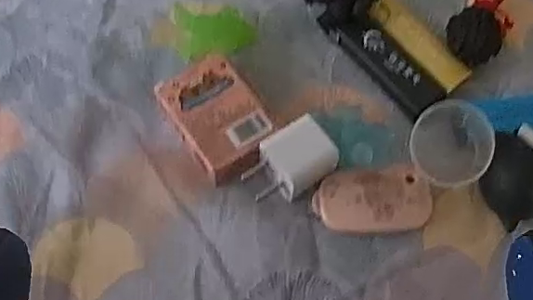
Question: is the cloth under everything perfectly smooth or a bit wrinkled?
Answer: it's a bit wrinkled.

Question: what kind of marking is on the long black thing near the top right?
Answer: it has light-coloured lettering and a small logo on it.

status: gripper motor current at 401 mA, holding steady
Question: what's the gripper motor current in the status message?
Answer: 401 mA

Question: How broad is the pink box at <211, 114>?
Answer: Approx. 43 mm

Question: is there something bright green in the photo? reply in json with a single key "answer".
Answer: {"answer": "yes"}

